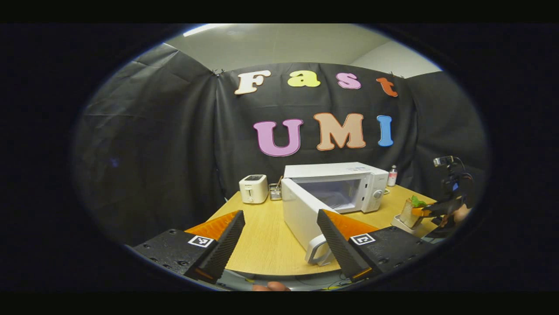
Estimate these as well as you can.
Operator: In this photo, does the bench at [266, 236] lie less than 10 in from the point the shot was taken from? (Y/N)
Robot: N
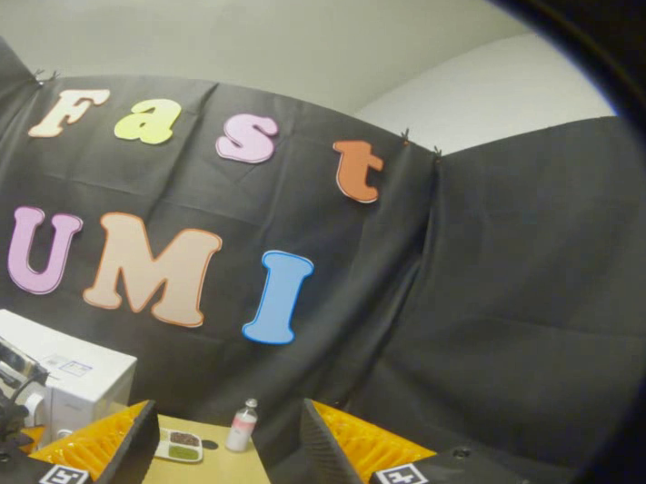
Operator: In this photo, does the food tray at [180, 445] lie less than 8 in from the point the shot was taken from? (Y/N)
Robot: N
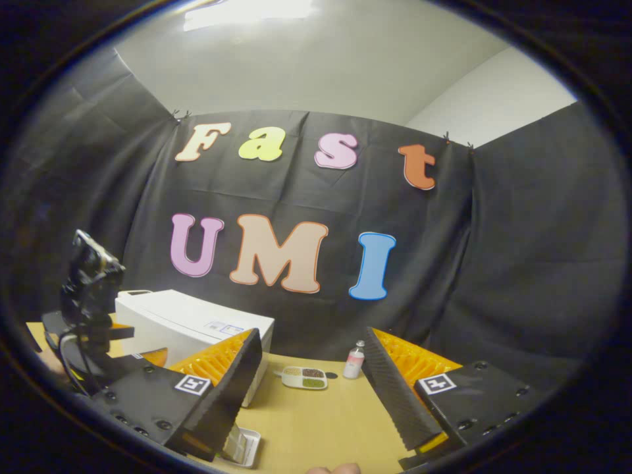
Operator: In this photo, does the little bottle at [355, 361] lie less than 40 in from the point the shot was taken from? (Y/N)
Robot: Y
